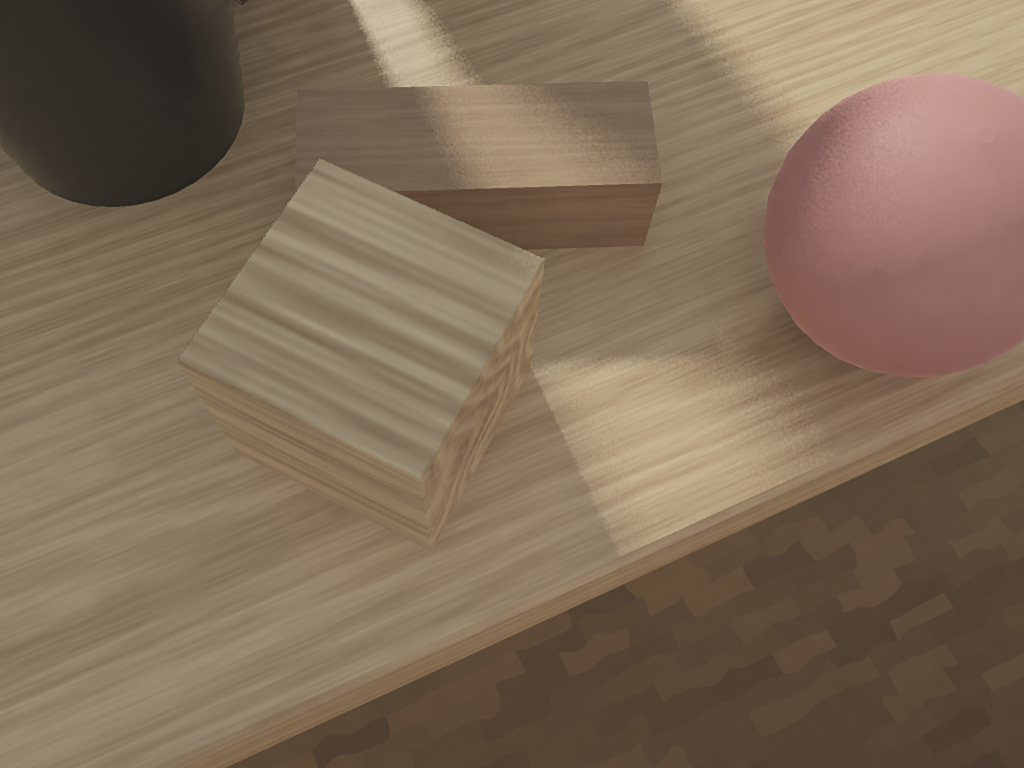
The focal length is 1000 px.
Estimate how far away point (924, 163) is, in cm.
19.4
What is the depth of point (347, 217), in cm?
20.0
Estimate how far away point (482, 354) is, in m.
0.189
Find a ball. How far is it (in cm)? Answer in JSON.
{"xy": [905, 226], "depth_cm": 19.5}
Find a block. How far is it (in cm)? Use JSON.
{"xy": [499, 155], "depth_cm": 23.6}
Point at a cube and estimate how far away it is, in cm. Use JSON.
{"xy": [370, 350], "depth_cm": 18.8}
